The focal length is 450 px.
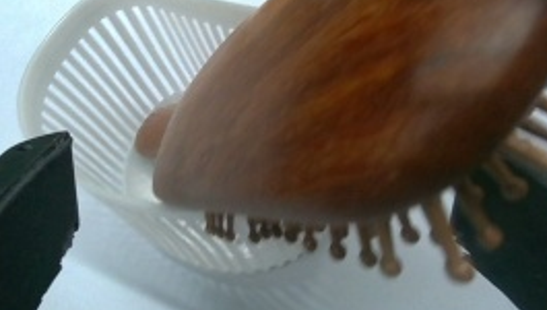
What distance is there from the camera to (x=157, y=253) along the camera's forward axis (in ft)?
0.76

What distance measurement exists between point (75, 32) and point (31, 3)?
216mm

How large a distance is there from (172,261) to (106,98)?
0.297ft

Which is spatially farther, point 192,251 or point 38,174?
point 192,251

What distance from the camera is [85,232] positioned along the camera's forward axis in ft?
0.81

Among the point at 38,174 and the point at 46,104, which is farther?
the point at 46,104

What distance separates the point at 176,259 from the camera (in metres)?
0.23

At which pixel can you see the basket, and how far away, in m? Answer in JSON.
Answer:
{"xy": [95, 81], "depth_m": 0.211}

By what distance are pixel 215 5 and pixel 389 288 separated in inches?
5.74

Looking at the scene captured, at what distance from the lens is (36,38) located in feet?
1.10

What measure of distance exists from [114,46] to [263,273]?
132mm

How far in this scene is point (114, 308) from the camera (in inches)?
8.75

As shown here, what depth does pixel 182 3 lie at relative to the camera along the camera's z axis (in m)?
0.20

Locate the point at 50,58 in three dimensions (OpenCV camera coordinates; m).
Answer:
(-0.099, -0.042, 0.187)

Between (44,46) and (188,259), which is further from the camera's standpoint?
(188,259)

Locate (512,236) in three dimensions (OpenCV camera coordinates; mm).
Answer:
(41, 14, 84)

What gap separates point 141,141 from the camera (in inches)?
9.53

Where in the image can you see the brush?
(415, 50)

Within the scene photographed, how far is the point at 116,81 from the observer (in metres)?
0.22
